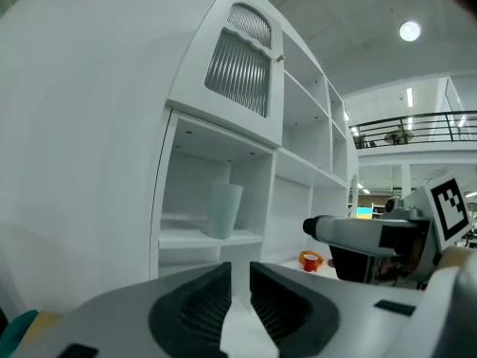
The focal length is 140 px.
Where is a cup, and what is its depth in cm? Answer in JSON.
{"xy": [223, 197], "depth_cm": 29.3}
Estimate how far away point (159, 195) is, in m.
0.226
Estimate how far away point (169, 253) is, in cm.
44.7
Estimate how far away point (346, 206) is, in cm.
77.5
